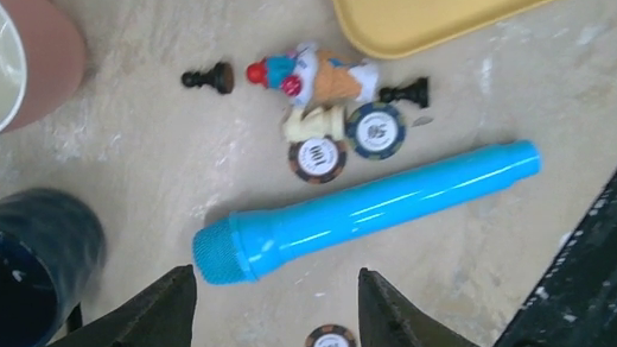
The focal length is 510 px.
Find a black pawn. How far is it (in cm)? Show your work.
Location: (216, 77)
Edge pixels: (187, 71), (233, 80)
Span in the image = √((233 − 187)² + (80 − 71)²) = 47 px
Physical span ≈ 3.2 cm
Depth = focal length × physical span ÷ span in the image = 510 × 3.2 ÷ 47 = 34.7 cm
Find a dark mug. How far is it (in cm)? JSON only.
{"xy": [4, 269], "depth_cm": 36.2}
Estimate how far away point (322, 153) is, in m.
0.350
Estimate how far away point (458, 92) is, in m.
0.341
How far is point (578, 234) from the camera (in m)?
0.370
